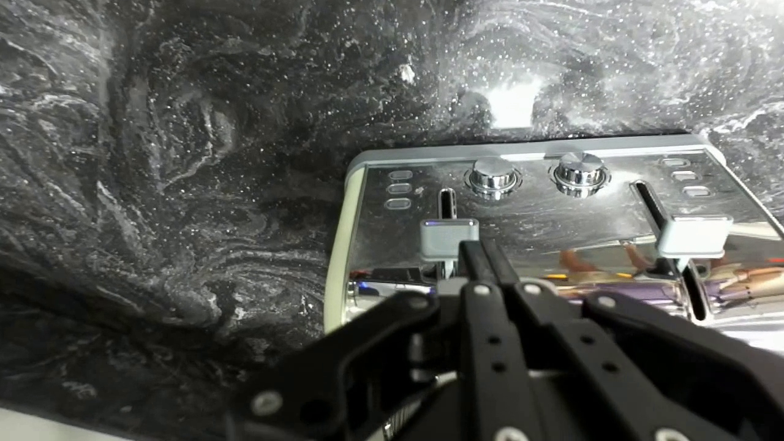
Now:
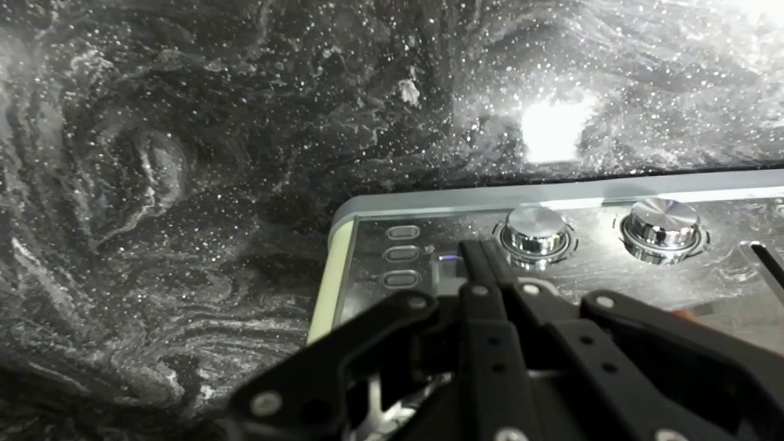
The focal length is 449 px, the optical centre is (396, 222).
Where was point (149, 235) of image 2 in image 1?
[205, 180]
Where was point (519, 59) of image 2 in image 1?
[486, 51]
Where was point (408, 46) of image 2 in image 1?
[406, 40]
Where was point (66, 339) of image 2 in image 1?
[130, 266]
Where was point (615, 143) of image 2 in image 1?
[556, 114]
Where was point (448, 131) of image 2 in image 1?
[434, 103]
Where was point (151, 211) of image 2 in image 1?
[208, 161]
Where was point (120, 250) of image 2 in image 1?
[181, 191]
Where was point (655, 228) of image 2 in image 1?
[576, 171]
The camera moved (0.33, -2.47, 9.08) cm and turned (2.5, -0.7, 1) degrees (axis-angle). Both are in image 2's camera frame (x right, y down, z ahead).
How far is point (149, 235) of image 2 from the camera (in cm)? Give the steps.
Same point in image 1: (205, 180)
Lens distortion: small
Without the rotation = (205, 180) rotated by (-2.5, 0.7, -1) degrees = (211, 203)
Disparity in x = 211 − 149 = 62 px
Pixels from centre = 211 − 396 = -185 px
Depth = (focal length × move right − pixels from centre × move ahead) ÷ disparity = (449 × 0.33 − (-185) × 9.08) ÷ 62 = (148.17 − (-1679.8)) ÷ 62 = 1827.97 ÷ 62 = 29.5 cm
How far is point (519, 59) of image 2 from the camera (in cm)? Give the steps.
Same point in image 1: (486, 51)
Lens distortion: small
Without the rotation = (486, 51) rotated by (-2.5, 0.7, -1) degrees = (487, 71)
Disparity in x = 487 − 519 = -32 px
Pixels from centre = 487 − 396 = 91 px
Depth = (focal length × move right − pixels from centre × move ahead) ÷ disparity = (449 × 0.33 − 91 × 9.08) ÷ (-32) = (148.17 − 826.28) ÷ (-32) = -678.11 ÷ (-32) = 21.2 cm
